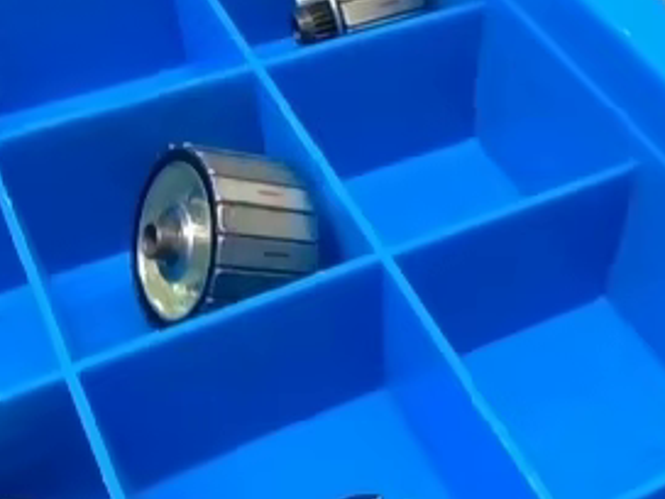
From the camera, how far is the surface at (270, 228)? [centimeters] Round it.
18
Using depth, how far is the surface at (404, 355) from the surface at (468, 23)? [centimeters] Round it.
8
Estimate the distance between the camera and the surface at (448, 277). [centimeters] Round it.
18
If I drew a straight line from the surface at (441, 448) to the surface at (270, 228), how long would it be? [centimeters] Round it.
5
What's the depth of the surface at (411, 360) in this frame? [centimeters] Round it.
17
